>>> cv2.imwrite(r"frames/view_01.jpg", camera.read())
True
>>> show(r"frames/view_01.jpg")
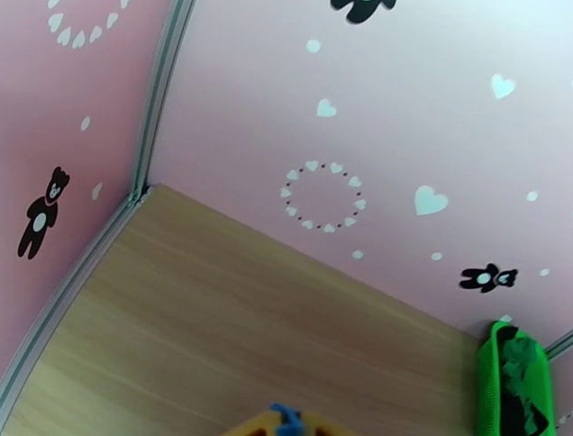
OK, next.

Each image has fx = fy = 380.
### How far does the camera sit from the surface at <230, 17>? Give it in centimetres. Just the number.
56.1

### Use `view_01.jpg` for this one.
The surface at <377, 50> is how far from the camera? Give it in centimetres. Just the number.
54.8

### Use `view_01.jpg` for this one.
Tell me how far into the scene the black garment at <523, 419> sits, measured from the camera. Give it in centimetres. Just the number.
67.8

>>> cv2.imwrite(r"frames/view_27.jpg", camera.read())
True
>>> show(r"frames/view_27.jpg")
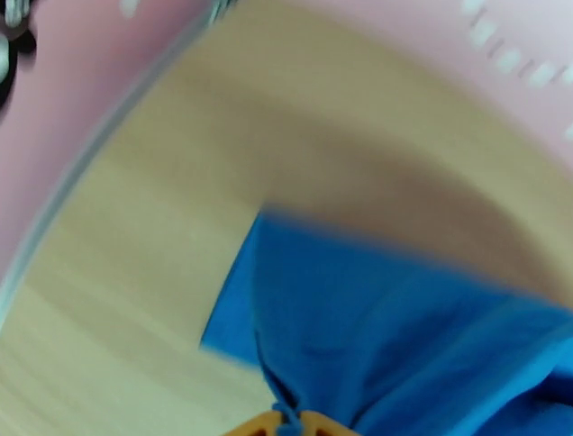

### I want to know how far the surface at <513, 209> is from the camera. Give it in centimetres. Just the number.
38.6

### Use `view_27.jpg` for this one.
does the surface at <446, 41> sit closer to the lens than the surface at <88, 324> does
No

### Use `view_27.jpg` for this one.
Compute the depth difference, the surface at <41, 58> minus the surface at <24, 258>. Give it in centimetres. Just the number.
-6.8

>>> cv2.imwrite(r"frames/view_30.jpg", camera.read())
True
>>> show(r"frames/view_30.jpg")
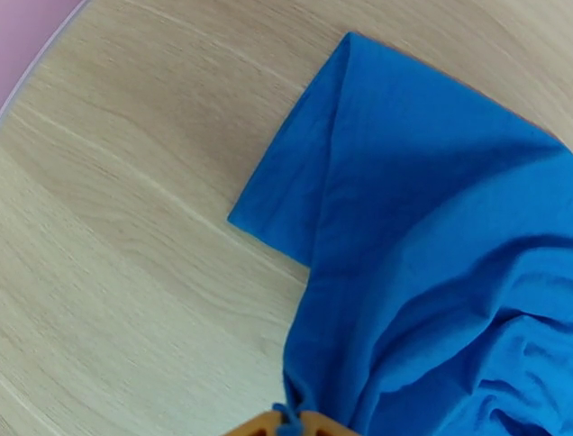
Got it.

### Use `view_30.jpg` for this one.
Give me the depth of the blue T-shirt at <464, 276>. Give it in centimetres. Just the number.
20.4

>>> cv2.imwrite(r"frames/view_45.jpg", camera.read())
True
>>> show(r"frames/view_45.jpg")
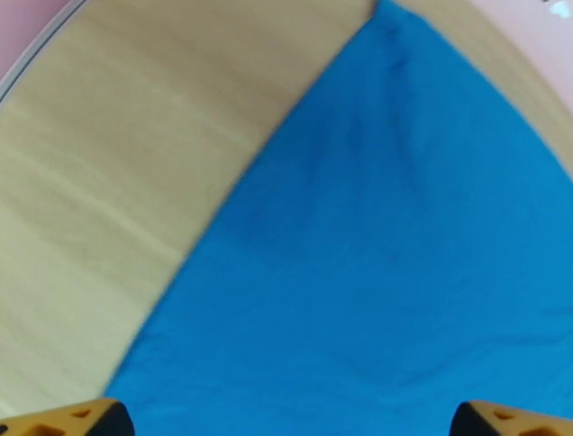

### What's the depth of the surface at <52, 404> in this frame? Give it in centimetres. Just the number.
21.6

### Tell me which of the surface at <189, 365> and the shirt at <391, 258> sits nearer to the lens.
surface at <189, 365>

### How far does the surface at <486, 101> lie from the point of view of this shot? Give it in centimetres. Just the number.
34.1

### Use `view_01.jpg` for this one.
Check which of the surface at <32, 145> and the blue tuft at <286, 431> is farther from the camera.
surface at <32, 145>

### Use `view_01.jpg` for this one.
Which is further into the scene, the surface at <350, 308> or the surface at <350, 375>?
surface at <350, 308>

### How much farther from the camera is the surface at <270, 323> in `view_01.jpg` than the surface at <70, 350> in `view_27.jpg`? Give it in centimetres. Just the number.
39.9

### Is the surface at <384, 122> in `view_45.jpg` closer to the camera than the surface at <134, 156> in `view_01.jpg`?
Yes

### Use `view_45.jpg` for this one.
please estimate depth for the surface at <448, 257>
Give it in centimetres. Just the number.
30.6

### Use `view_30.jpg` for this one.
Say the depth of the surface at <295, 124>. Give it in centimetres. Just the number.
21.3

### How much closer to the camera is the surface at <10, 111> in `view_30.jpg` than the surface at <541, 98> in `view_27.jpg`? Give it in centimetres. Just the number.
15.4

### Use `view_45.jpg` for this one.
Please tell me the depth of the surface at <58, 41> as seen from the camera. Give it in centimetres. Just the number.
24.6

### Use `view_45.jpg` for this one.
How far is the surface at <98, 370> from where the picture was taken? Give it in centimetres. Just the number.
23.0

